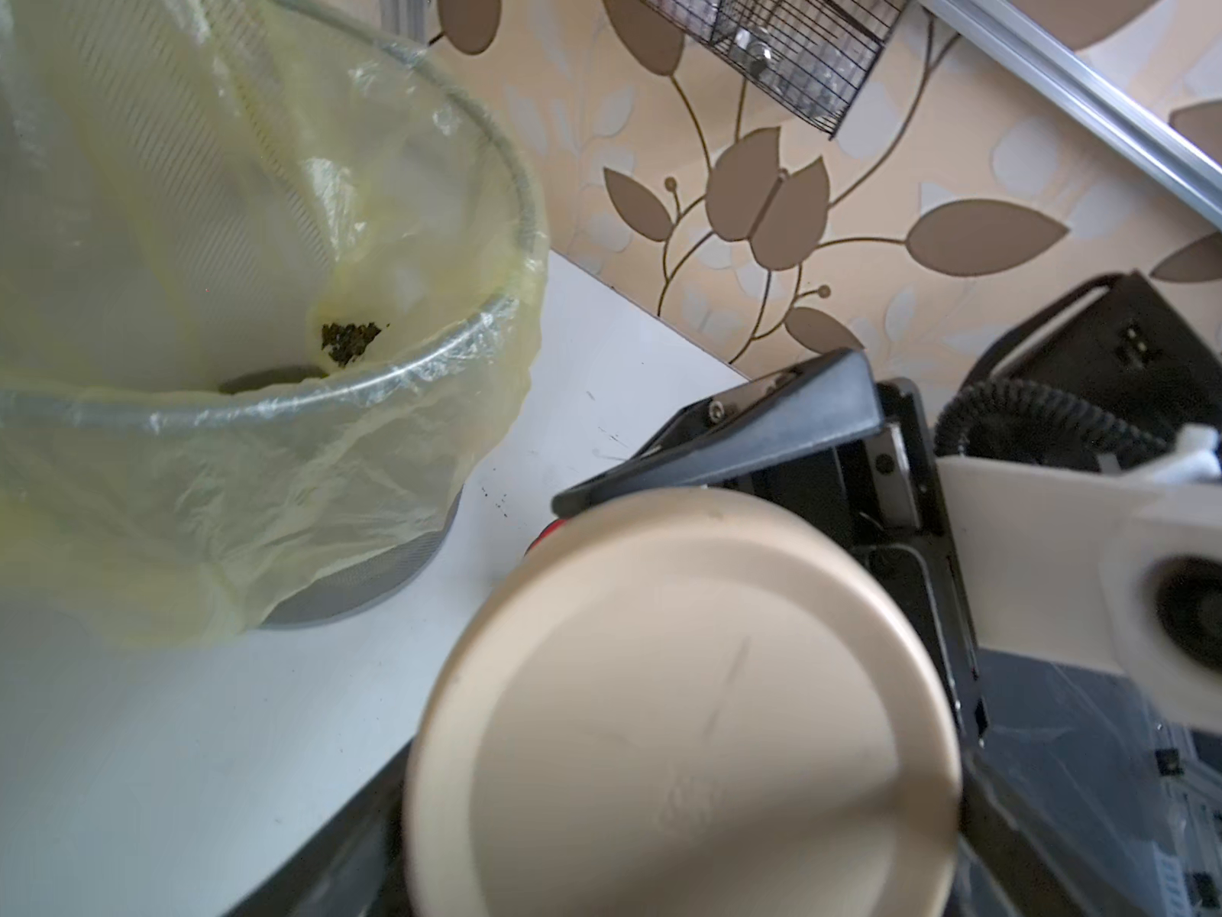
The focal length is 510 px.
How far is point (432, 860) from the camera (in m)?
0.068
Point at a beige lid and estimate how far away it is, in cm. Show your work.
Pixel: (686, 740)
Edge pixels: (429, 703), (945, 703)
Apparent span = 945 - 429 = 516 px
Real span ≈ 7.3 cm
Depth = focal length · real span / apparent span = 510 · 7.3 / 516 = 7.2 cm
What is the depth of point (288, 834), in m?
0.312
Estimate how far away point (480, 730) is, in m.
0.069
